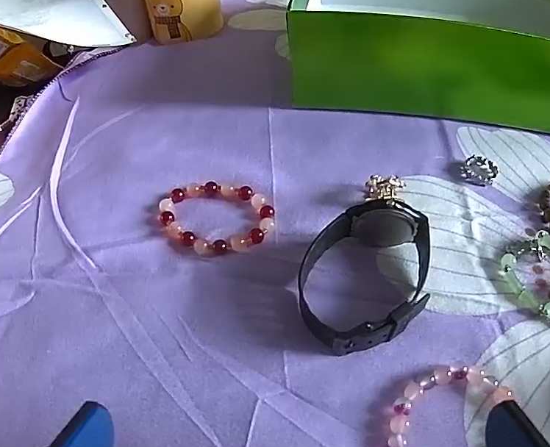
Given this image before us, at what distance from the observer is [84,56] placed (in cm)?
39.1

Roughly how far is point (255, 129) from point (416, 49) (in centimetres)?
11.4

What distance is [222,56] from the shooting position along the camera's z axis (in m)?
0.366

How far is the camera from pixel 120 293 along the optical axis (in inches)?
8.35

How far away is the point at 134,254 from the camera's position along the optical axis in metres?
0.228

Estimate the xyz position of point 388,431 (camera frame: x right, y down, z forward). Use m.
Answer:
(0.044, 0.080, 0.158)

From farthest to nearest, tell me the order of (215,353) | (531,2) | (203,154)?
(531,2)
(203,154)
(215,353)

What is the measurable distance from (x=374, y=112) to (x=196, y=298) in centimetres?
17.4

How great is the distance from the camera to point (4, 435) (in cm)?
16.5

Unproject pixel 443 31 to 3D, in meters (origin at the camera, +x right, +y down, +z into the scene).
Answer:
(0.097, -0.116, 0.238)

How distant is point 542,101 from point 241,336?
9.52 inches

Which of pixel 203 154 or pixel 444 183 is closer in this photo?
pixel 444 183

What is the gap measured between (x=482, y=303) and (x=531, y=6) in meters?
0.362

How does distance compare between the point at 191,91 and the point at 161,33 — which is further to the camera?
the point at 161,33

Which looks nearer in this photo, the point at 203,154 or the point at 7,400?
the point at 7,400

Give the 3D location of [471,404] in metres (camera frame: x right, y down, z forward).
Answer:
(0.080, 0.073, 0.161)

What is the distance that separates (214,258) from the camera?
0.221m

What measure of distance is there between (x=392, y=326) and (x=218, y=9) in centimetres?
34.6

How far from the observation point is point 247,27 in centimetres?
40.6

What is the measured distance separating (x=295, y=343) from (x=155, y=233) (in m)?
0.099

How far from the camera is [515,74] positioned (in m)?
0.247

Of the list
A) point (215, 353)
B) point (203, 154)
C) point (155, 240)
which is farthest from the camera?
point (203, 154)

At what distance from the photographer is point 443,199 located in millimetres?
238
